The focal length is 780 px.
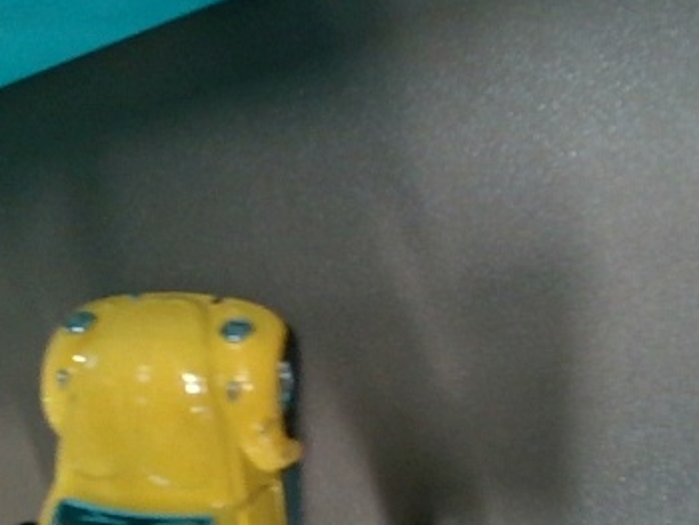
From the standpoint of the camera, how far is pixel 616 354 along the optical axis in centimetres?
13.5

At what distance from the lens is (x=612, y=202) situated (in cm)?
13.4

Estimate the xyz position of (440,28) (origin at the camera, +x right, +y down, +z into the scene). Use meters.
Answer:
(0.015, -0.040, 0.138)

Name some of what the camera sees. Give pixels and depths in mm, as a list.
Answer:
- yellow beetle car (168, 516): 126 mm

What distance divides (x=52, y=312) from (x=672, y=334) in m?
0.118

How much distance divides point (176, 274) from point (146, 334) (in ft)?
0.069

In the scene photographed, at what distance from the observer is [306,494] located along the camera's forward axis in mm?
149

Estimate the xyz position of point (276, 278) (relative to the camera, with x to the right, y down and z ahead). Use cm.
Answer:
(-1.4, 0.3, 14.6)

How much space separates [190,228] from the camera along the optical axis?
149mm

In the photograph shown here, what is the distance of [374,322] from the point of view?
0.470ft

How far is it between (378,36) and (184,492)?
8.6 cm

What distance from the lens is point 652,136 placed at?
0.132 meters

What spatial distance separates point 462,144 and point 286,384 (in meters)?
0.053

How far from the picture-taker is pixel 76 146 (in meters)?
0.153

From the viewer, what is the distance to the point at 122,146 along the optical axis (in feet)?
0.494
